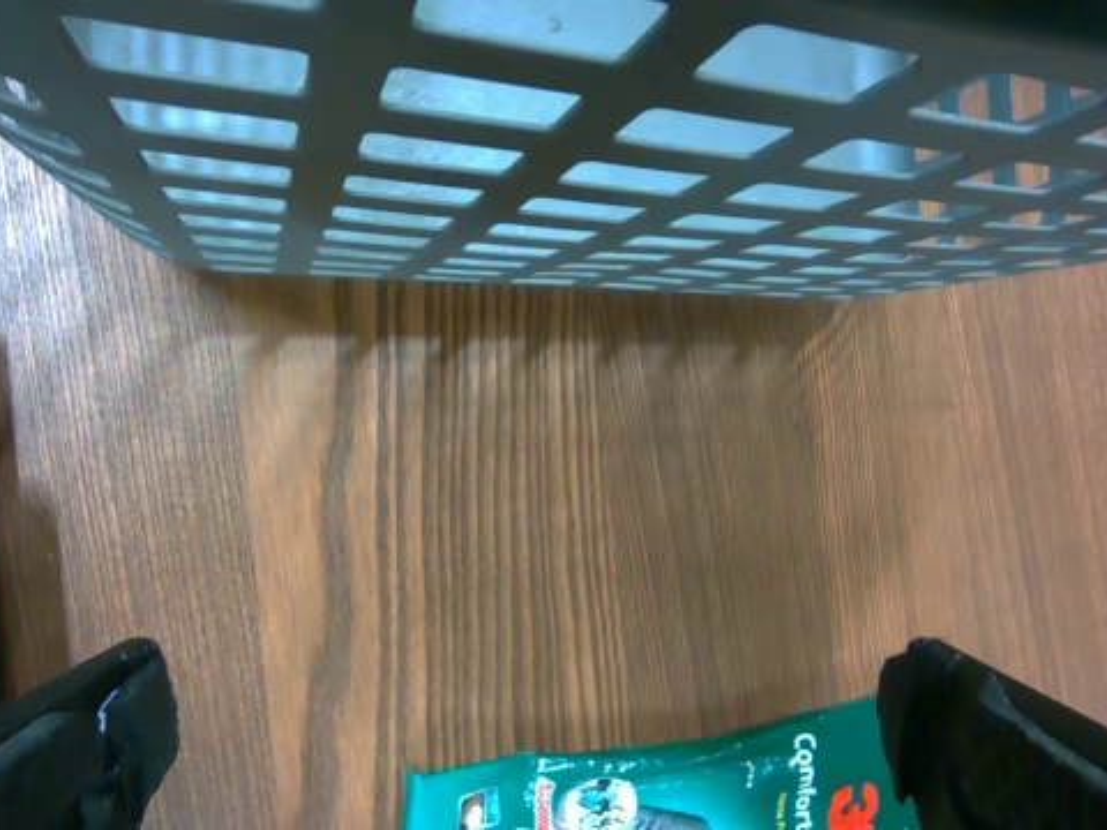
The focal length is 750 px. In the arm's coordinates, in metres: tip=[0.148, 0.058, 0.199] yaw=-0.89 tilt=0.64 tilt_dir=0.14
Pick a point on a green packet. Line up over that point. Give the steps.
Green packet: pixel (794, 773)
Where the gripper would land: (335, 540)
Offset right in the picture ≈ 0.206 m
Offset up in the picture ≈ -0.109 m
Picture right, in the arm's axes = (cos(yaw), sin(yaw)) = (cos(-0.89), sin(-0.89)) = (0.629, -0.777)
Picture up, in the arm's axes = (-sin(yaw), cos(yaw)) = (0.777, 0.629)
Move = offset right · picture right + offset up · picture up = 0.206 · (0.629, -0.777) + (-0.109) · (0.777, 0.629) = (0.045, -0.229) m
Goal = tip + move = (0.148, 0.058) + (0.045, -0.229) = (0.193, -0.171) m
Length of the move = √(0.045² + (-0.229)²) = 0.233 m
Lined up before moving (within 0.02 m)? 0.233 ≥ 0.02, so no
